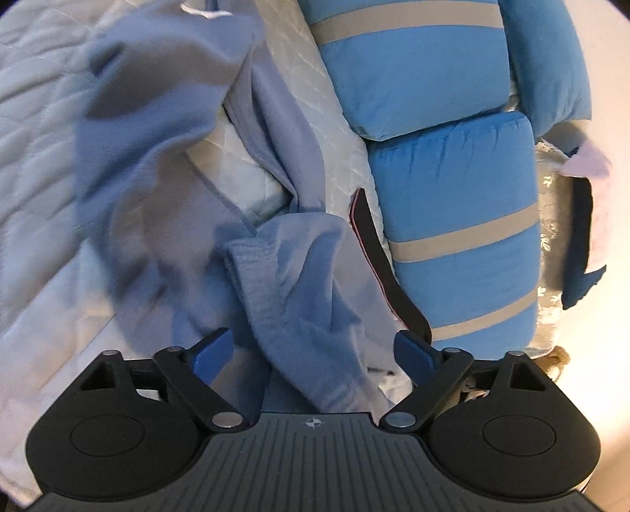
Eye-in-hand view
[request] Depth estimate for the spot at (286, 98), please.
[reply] 0.239 meters
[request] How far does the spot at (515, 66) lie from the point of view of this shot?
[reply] 0.368 meters
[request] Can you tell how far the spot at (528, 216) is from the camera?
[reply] 0.444 meters
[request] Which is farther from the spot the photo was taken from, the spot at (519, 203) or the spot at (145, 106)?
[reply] The spot at (519, 203)
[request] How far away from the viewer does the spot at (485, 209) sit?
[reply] 0.441 meters
